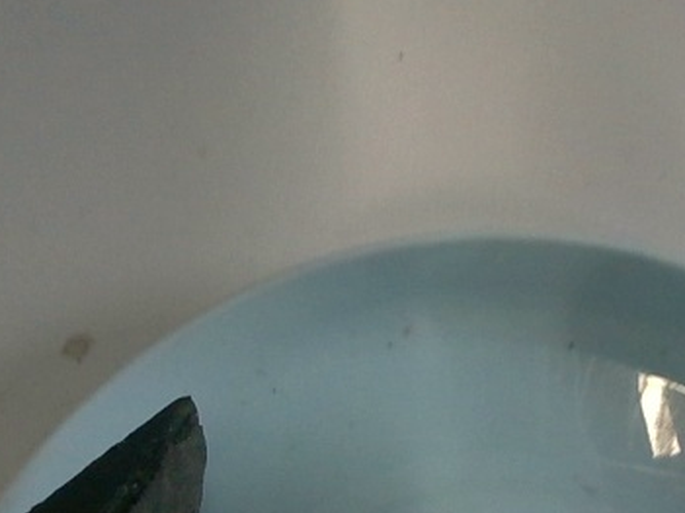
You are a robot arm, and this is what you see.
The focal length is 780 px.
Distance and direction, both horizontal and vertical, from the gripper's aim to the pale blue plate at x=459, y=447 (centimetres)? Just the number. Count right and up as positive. [-0.8, -2.9]
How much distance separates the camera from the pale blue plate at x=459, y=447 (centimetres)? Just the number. 13.7
